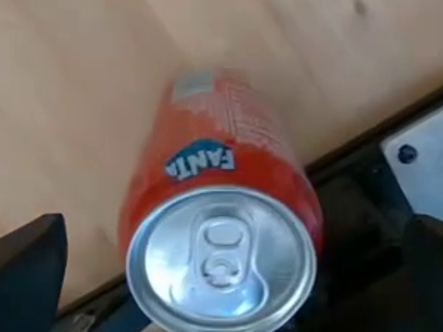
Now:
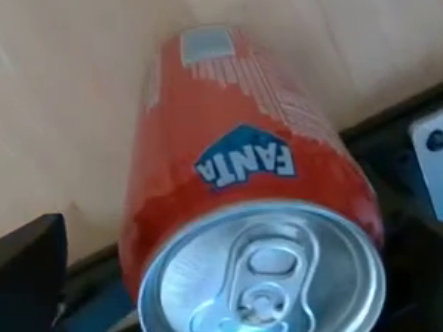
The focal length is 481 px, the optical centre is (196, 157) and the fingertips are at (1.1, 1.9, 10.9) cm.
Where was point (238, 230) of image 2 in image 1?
[195, 211]
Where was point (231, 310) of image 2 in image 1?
[198, 277]
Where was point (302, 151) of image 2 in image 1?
[243, 153]
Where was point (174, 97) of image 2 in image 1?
[164, 127]
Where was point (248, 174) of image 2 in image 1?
[200, 169]
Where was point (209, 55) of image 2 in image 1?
[193, 92]
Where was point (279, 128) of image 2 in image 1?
[228, 138]
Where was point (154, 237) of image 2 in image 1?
[136, 221]
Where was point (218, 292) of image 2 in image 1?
[187, 262]
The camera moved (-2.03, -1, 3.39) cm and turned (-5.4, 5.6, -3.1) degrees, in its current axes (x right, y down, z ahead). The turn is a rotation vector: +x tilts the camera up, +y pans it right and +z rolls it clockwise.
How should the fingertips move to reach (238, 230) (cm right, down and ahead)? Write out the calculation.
Match in image 1: (195, 211)
Lens distortion: small
Without the rotation = (195, 211) rotated by (5.4, -5.6, 3.1) degrees = (146, 164)
Parallax in x = 146 − 238 = -92 px
Pixels from centre = 146 − 196 = -50 px
Depth = (focal length × move right − pixels from centre × move ahead) ÷ parallax = (481 × (-2.03) − (-50) × 3.39) ÷ (-92) = (-976.43 − (-169.5)) ÷ (-92) = -806.93 ÷ (-92) = 8.8 cm
Right of the camera = (x − centre x) × depth ÷ focal length = (238 − 196) × 8.8 ÷ 481 = 0.8 cm
Down from the camera = (y − centre y) × depth ÷ focal length = (230 − 157) × 8.8 ÷ 481 = 1.3 cm
From the fingertips = (right, down, depth) − fingertips = (0.8, 1.3, 8.8) − (1.1, 1.9, 10.9) = (-0.3, -0.6, -2.1) cm
Between the fingers? maybe
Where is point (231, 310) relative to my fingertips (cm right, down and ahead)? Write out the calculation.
Match in image 1: (198, 277)
Lens distortion: small
Without the rotation = (198, 277) rotated by (5.4, -5.6, 3.1) degrees = (146, 229)
Parallax in x = 146 − 231 = -85 px
Pixels from centre = 146 − 196 = -50 px
Depth = (focal length × move right − pixels from centre × move ahead) ÷ parallax = (481 × (-2.03) − (-50) × 3.39) ÷ (-85) = (-976.43 − (-169.5)) ÷ (-85) = -806.93 ÷ (-85) = 9.5 cm
Right of the camera = (x − centre x) × depth ÷ focal length = (231 − 196) × 9.5 ÷ 481 = 0.7 cm
Down from the camera = (y − centre y) × depth ÷ focal length = (310 − 157) × 9.5 ÷ 481 = 3.0 cm
From the fingertips = (right, down, depth) − fingertips = (0.7, 3.0, 9.5) − (1.1, 1.9, 10.9) = (-0.4, 1.1, -1.4) cm
Between the fingers? yes
